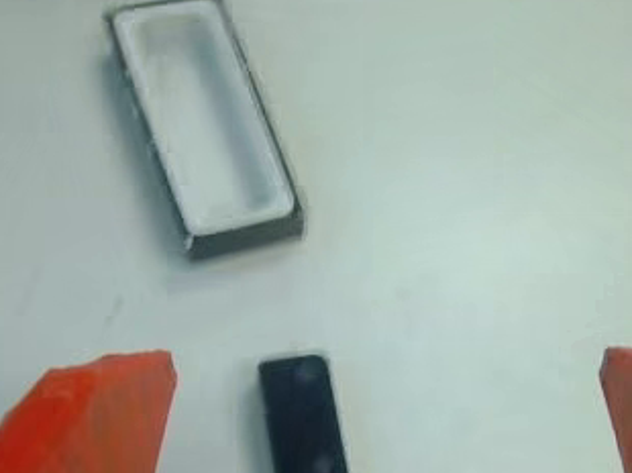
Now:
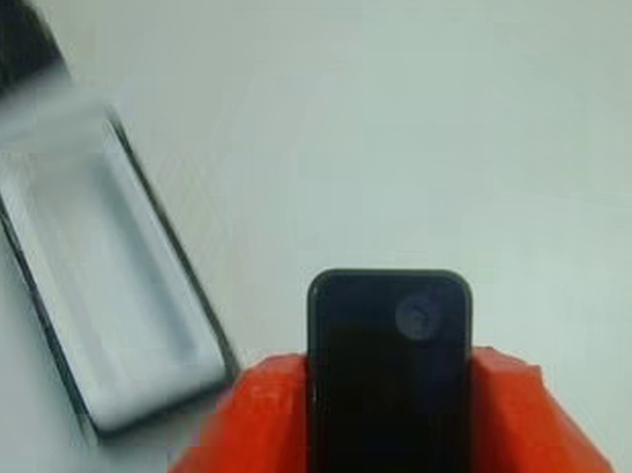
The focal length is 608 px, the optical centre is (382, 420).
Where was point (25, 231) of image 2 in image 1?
[143, 76]
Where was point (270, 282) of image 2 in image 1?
[323, 152]
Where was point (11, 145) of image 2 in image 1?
[117, 0]
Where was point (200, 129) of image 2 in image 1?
[277, 14]
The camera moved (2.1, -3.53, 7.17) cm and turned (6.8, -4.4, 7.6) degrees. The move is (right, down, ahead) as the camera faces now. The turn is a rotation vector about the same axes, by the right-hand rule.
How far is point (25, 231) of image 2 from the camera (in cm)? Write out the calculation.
Same point in image 1: (143, 76)
Lens distortion: small
Without the rotation = (143, 76) rotated by (-6.8, 4.4, -7.6) degrees = (171, 202)
Disparity in x = 171 - 25 = 146 px
Pixels from centre = 171 - 382 = -211 px
Depth = (focal length * move right - pixels from centre * move ahead) / disparity = (608 * 2.1 - (-211) * 7.17) / 146 = (1276.8 - (-1512.87)) / 146 = 2789.67 / 146 = 19.1 cm
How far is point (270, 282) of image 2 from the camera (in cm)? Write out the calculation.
Same point in image 1: (323, 152)
Lens distortion: small
Without the rotation = (323, 152) rotated by (-6.8, 4.4, -7.6) degrees = (343, 242)
Disparity in x = 343 - 270 = 73 px
Pixels from centre = 343 - 382 = -39 px
Depth = (focal length * move right - pixels from centre * move ahead) / disparity = (608 * 2.1 - (-39) * 7.17) / 73 = (1276.8 - (-279.63)) / 73 = 1556.43 / 73 = 21.3 cm
